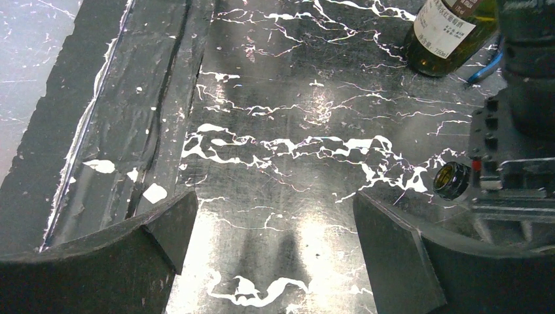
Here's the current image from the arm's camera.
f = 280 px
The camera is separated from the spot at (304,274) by 0.25 m.
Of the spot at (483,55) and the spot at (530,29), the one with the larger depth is the spot at (483,55).
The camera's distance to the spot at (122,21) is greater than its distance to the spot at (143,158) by 0.05 m.
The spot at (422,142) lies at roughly 0.31 m from the camera.
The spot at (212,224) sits 0.26 m from the camera.
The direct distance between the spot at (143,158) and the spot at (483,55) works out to 0.42 m.
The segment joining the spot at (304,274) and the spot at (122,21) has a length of 0.35 m.
